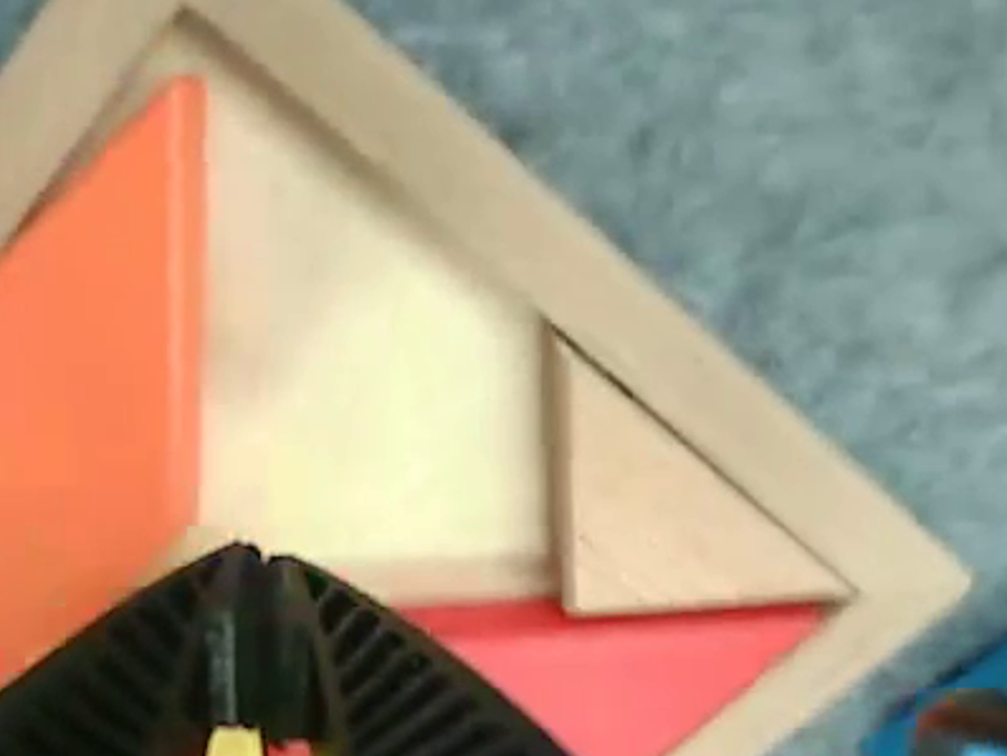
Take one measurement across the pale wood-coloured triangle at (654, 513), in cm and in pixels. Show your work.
Real size: about 2.4 cm
Edges: (568, 613), (702, 458)
Size in pixels = sqrt((702 - 568)^2 + (613 - 458)^2) = 205 px
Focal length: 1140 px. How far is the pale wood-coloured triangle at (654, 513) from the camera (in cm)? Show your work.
Depth = focal length * real size / size in pixels = 1140 * 2.4 / 205 = 13.3 cm
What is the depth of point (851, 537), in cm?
13.3
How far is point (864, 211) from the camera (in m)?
0.13
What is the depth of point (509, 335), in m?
0.13
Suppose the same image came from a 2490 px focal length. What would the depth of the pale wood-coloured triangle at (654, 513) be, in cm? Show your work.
Depth = focal length * real size / size in pixels = 2490 * 2.4 / 205 = 29.2 cm
